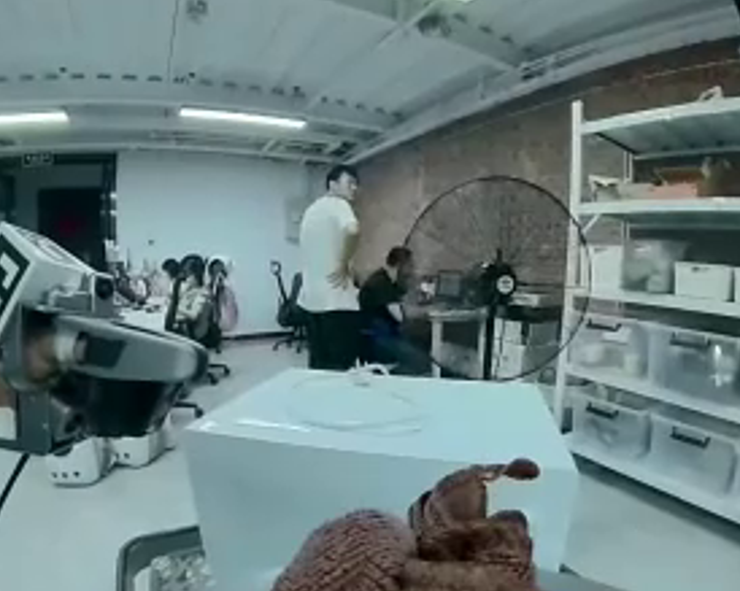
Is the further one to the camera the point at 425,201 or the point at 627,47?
the point at 425,201

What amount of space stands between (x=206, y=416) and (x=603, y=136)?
223.8 centimetres

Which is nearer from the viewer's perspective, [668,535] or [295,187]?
[668,535]

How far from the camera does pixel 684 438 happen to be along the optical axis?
4.519 feet

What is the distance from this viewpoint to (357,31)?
287.7 cm

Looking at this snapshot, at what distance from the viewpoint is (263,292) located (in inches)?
231.95

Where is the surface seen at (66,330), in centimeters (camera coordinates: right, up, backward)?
(-19.9, -1.7, -23.7)

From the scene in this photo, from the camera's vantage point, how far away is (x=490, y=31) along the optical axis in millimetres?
2723

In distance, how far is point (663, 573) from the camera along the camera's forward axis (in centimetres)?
107.8

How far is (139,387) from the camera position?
264 mm

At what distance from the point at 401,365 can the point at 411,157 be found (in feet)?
8.02

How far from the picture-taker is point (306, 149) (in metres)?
5.60

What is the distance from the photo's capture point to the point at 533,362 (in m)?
2.46

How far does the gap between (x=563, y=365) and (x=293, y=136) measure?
431.9 centimetres

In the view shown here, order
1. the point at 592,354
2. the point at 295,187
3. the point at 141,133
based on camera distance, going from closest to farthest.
the point at 592,354 < the point at 141,133 < the point at 295,187

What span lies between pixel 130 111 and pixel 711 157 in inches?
201.74

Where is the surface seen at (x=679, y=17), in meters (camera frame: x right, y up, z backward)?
(1.683, 1.680, -1.746)

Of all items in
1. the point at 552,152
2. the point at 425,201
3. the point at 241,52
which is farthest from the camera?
the point at 425,201

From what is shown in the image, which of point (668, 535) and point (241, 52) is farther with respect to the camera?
point (241, 52)

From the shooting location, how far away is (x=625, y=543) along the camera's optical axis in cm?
128.8

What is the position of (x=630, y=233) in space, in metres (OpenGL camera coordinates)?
(1.535, 0.415, -2.144)

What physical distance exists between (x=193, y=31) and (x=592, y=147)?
9.770ft

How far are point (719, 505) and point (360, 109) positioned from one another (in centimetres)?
479.3
